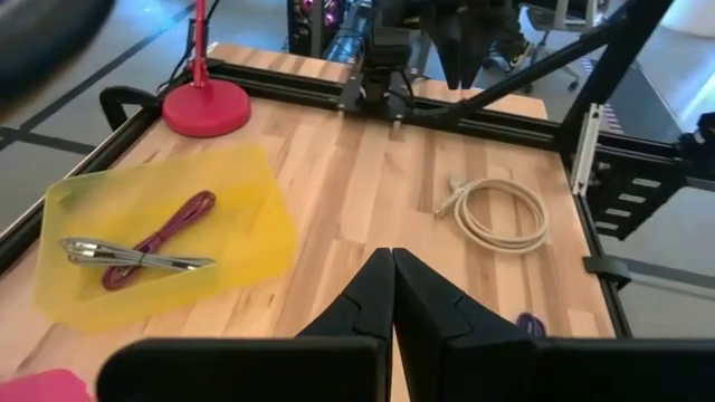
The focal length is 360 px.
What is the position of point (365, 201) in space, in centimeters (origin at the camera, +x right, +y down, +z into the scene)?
(0.9, -0.5, 54.5)

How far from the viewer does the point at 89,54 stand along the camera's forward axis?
240.4cm

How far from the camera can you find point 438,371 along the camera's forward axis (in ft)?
0.207

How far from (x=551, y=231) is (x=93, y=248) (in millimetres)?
605

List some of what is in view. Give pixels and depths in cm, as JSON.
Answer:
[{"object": "white coil", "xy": [502, 212], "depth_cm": 55.6}, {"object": "yellow tray", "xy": [158, 246], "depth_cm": 44.7}]

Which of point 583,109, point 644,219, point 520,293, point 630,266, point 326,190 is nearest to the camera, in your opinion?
point 520,293

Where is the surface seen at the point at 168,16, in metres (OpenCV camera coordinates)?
(-1.552, -1.528, 2.901)

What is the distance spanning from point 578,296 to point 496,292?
4.32 inches

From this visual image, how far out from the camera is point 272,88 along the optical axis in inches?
27.76

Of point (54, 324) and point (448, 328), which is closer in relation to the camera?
point (448, 328)

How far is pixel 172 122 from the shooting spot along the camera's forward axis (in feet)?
1.968

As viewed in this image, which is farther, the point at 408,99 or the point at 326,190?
the point at 408,99

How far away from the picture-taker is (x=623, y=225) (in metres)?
0.758

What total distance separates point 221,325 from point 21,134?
207.9 cm

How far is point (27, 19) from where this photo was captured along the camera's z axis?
262.1 centimetres

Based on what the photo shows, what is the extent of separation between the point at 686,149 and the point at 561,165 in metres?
0.237

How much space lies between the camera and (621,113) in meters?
2.655

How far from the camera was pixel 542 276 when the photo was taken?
1.584 ft
